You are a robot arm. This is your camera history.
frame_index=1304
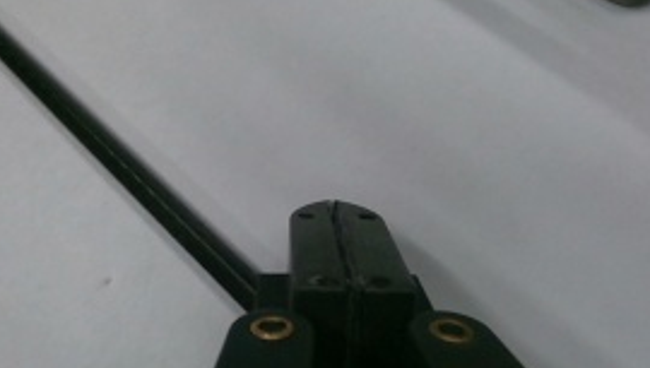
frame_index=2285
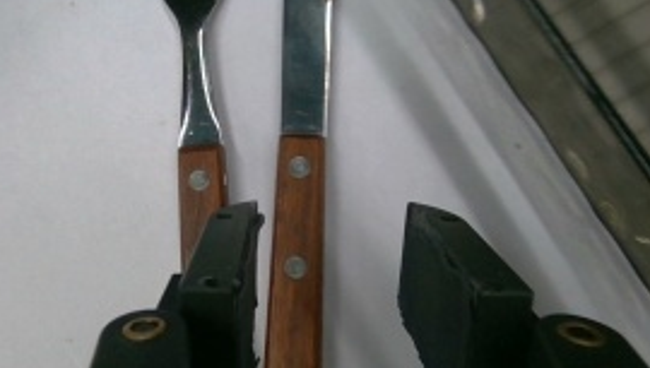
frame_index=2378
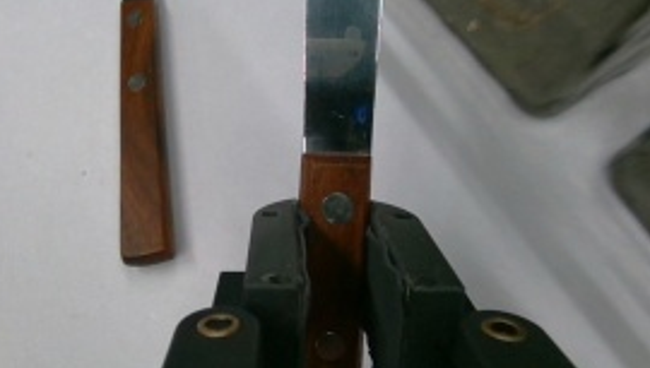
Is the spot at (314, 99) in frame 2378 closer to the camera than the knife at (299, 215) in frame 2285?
yes

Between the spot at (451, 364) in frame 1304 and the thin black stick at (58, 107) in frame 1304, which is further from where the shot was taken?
the thin black stick at (58, 107) in frame 1304

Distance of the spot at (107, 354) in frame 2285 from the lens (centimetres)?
approximately 6.0 centimetres

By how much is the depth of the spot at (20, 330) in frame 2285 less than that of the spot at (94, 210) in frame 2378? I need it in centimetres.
2.6 centimetres

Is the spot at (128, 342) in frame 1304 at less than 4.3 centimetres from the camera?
no

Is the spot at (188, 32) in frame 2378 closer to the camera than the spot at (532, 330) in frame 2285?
no

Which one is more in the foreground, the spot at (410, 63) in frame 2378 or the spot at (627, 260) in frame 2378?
the spot at (627, 260) in frame 2378

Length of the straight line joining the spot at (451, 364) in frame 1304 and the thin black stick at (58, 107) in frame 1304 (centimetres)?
approximately 11.0 centimetres

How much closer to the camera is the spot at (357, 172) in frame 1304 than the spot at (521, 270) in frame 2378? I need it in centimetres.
3.6 centimetres

